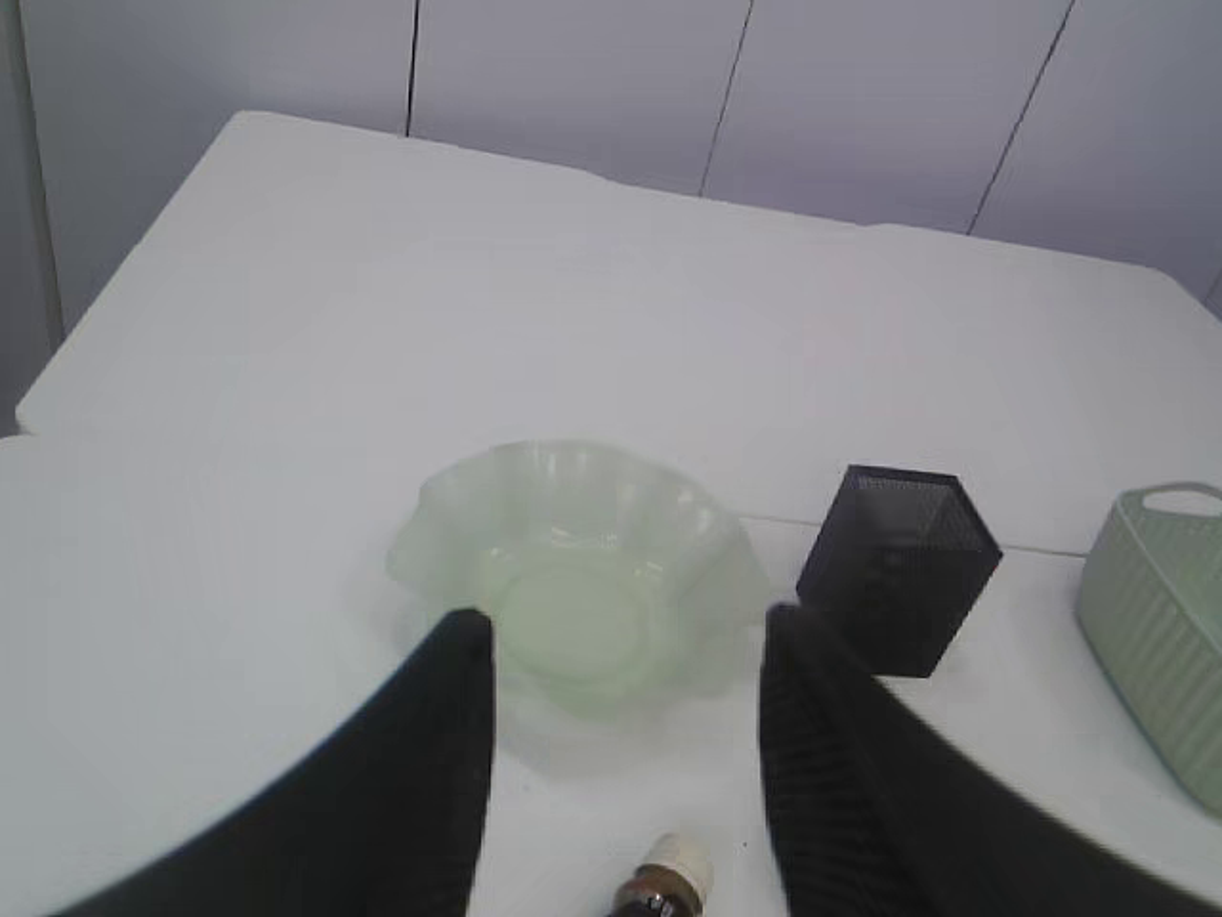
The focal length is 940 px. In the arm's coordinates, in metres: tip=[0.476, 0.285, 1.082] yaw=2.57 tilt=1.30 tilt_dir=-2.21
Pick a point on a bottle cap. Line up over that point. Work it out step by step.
Bottle cap: pixel (682, 854)
Where the gripper would land: below the image
Error right in the image ≈ 0.105 m
Error up in the image ≈ 0.146 m
Image right, in the arm's axes = (cos(yaw), sin(yaw)) = (cos(2.57), sin(2.57)) = (-0.841, 0.541)
Image up, in the arm's axes = (-sin(yaw), cos(yaw)) = (-0.541, -0.841)
Move = error right × image right + error up × image up = 0.105 × (-0.841, 0.541) + 0.146 × (-0.541, -0.841) = (-0.167, -0.066) m
Goal = tip + move = (0.476, 0.285) + (-0.167, -0.066) = (0.309, 0.219) m
Length of the move = √((-0.167)² + (-0.066)²) = 0.180 m
Lined up already (within 0.02 m)? 0.180 ≥ 0.02, so no
